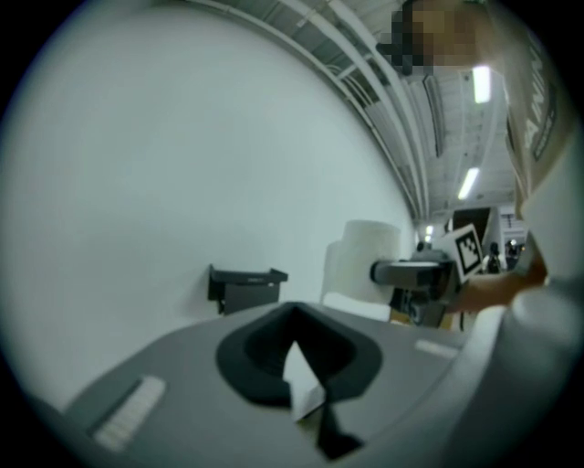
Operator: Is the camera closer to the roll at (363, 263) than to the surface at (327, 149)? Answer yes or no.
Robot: Yes.
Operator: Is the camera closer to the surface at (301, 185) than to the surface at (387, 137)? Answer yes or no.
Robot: Yes.
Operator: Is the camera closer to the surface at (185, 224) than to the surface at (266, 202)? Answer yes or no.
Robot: Yes.
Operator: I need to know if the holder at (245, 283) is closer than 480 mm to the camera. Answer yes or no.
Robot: Yes.
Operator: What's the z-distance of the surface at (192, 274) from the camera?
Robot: 286 mm.
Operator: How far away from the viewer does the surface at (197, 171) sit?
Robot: 299 mm.
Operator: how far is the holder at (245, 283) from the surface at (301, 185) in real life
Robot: 419 mm.
